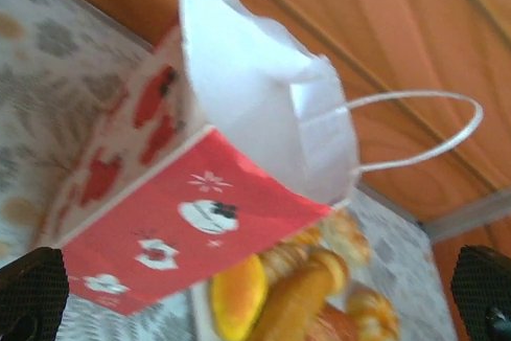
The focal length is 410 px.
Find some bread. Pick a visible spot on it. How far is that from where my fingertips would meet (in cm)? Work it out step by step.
Where the fingertips would meet: pixel (259, 266), depth ≈ 9.6 cm
Bread: pixel (288, 315), depth ≈ 45.8 cm
Forward = object depth - fingertip depth = 45.8 - 9.6 = 36.2 cm
Right of the fingertips ≈ 4.0 cm
Down from the fingertips ≈ 18.1 cm
Total distance = √(forward² + right² + down²) = √(36.2² + 4.0² + 18.1²) = 40.7 cm
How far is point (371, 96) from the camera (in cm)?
74.5
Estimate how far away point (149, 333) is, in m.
0.409
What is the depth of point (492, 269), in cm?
8.0
